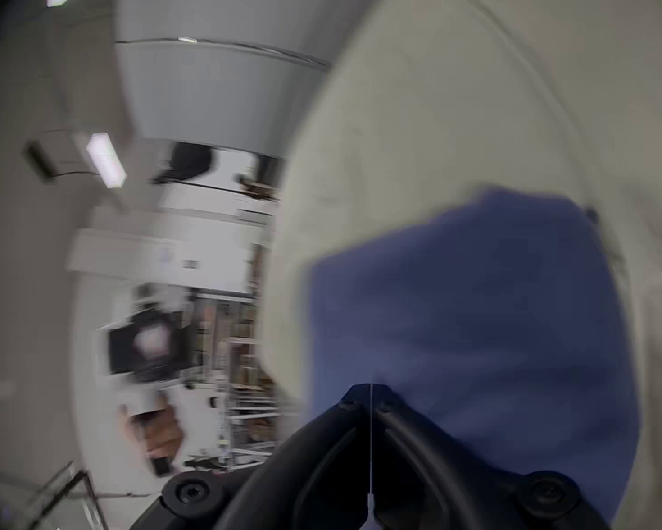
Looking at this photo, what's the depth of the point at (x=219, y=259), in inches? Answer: approx. 204.1 inches
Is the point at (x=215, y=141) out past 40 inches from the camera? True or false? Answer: true
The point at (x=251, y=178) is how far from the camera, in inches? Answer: approx. 177.4 inches
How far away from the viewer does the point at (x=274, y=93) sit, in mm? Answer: approx. 1418 millimetres
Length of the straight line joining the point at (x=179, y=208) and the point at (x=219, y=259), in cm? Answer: approx. 154.6 centimetres
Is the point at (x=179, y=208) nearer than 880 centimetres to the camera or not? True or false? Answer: true
